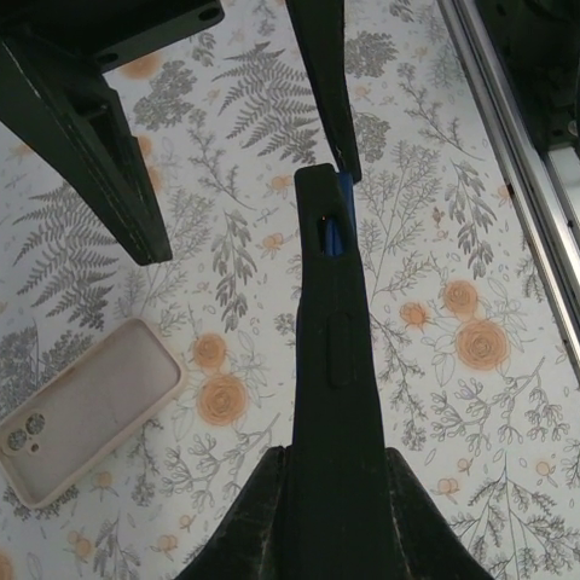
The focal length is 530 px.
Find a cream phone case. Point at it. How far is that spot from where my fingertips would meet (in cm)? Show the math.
Where the fingertips would meet: pixel (332, 477), depth: about 9.5 cm
Cream phone case: pixel (83, 413), depth: about 40.8 cm
Forward = object depth - fingertip depth = 40.8 - 9.5 = 31.3 cm
Right of the fingertips: about -18.9 cm
Down from the fingertips: about 6.4 cm
Distance = sqrt(forward^2 + right^2 + down^2) = sqrt(31.3^2 + (-18.9)^2 + 6.4^2) = 37.1 cm
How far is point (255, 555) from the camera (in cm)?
5.8
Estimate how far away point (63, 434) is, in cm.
40.4
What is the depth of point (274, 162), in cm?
47.3
